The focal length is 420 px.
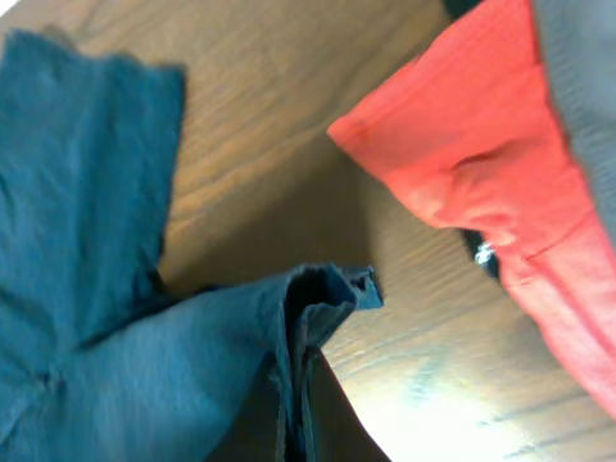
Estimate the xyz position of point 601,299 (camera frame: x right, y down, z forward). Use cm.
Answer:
(16.5, 3.9, 23.9)

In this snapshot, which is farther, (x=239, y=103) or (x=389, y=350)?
(x=239, y=103)

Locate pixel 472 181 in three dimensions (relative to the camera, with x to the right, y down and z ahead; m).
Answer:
(0.107, -0.032, 0.273)

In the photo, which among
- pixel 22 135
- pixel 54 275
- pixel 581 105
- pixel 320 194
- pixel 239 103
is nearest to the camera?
pixel 581 105

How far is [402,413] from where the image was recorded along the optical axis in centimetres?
28.6

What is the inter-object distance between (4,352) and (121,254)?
157 millimetres

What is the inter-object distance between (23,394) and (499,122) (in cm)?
45.7

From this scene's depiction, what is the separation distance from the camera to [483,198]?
26.6 centimetres

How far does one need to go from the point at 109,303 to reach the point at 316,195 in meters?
0.206

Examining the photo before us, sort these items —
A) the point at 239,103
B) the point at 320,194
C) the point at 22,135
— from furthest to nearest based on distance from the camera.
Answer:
the point at 22,135, the point at 239,103, the point at 320,194

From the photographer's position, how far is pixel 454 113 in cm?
29.3

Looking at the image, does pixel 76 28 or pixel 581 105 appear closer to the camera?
pixel 581 105

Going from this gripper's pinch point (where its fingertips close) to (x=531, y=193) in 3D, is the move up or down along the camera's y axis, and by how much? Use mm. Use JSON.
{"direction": "up", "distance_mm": 57}

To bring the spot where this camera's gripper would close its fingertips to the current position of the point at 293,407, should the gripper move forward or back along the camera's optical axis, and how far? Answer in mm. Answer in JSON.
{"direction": "back", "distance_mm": 24}

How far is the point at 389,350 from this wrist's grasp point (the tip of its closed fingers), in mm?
213

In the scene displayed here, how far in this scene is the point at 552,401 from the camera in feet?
0.861

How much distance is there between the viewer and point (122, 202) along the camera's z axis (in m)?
0.371

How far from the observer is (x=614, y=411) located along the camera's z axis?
0.243m

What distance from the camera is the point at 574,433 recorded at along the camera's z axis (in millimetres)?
257

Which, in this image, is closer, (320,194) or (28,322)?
(320,194)

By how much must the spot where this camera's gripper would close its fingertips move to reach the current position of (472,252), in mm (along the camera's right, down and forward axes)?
(114, -20, 188)

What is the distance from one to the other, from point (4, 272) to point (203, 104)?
0.259 m

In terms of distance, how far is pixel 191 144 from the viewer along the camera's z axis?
361 millimetres

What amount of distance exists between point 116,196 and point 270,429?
36.0cm

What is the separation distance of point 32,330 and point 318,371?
400 millimetres

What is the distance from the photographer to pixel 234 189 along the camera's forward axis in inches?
13.52

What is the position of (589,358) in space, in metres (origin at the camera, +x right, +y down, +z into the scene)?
(0.162, 0.074, 0.245)
